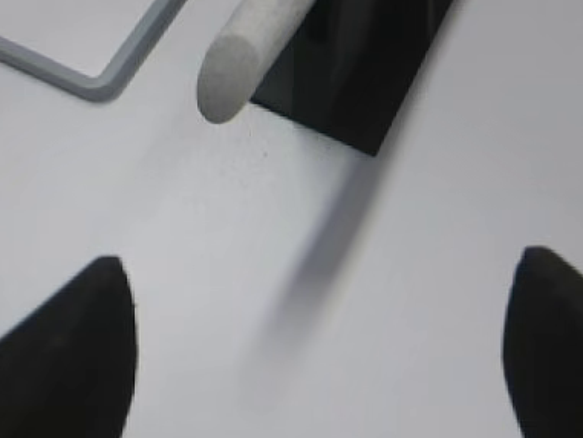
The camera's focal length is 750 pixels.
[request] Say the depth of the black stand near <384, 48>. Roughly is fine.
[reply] About 39 centimetres.
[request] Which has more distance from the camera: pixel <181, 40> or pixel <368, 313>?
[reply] Pixel <181, 40>.
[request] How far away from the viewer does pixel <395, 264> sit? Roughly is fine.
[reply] About 36 centimetres.
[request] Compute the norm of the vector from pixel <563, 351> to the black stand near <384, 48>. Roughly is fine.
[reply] About 31 centimetres.
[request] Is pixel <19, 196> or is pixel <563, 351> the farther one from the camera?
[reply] Pixel <19, 196>.
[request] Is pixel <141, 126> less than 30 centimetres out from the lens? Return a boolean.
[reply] False
